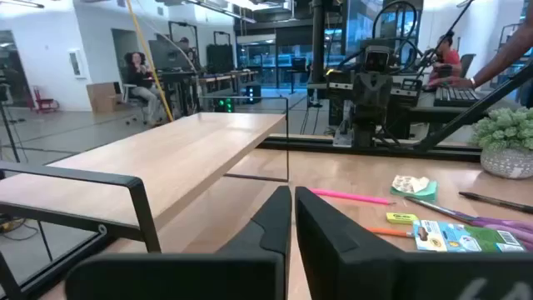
To get my fingers lined up with the yellow eraser at pixel [396, 217], which way and how far do I move sideways? Roughly is fine. Reply in plain English.
My estimate is 0.19 metres to the right.
how far do I still have to push forward to be even with the pink pencil at pixel [356, 196]
Roughly is fine. Reply in plain English.
Approx. 0.35 metres.
Ignoring left-right and up-down, how far ahead of the fingers along the gripper's pointing direction is the yellow eraser at pixel [396, 217]? Roughly is fine. Reply in plain English.
I'd say 0.27 metres.
